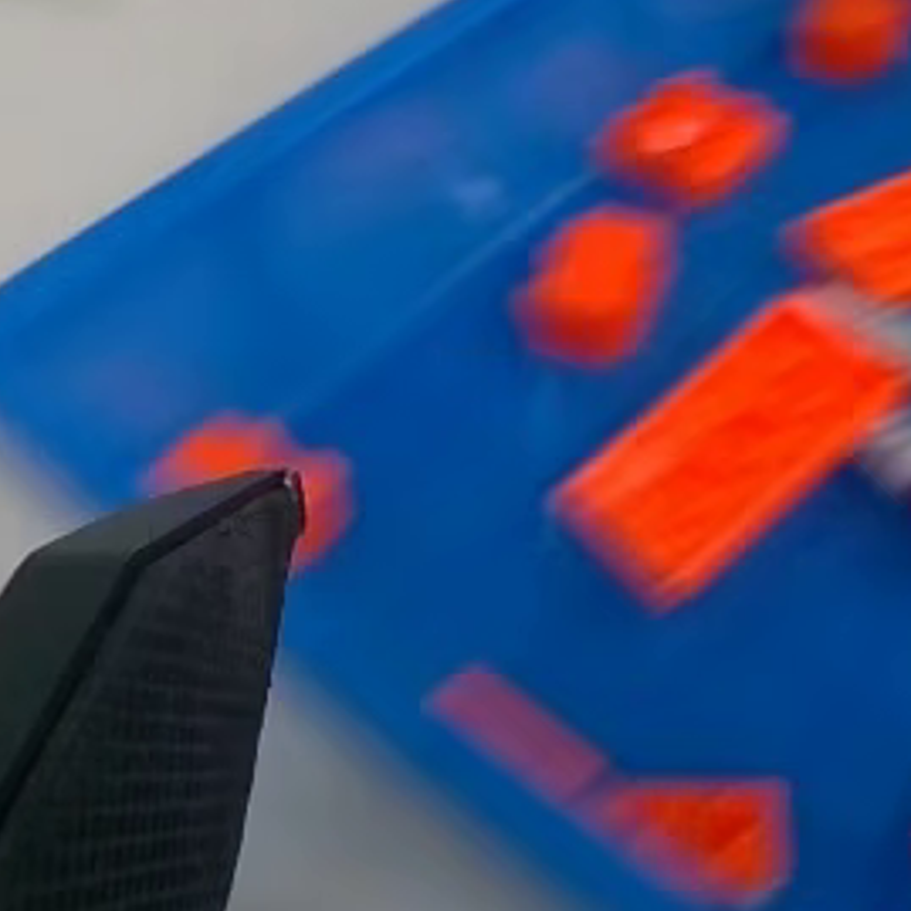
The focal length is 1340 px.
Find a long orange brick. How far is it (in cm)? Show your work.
Position in the image: (685, 489)
Edge pixels: (682, 383), (791, 509)
Span in pixels = sqrt((791 - 682)^2 + (509 - 383)^2) = 167 px
Real span: about 3.2 cm
Depth = focal length * real span / span in pixels = 1340 * 3.2 / 167 = 25.7 cm
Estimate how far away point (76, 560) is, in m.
0.08
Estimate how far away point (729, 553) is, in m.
0.24
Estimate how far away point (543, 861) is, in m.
0.16
